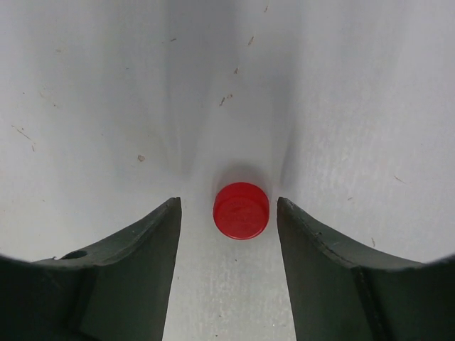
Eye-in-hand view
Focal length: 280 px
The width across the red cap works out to 3.2 cm.
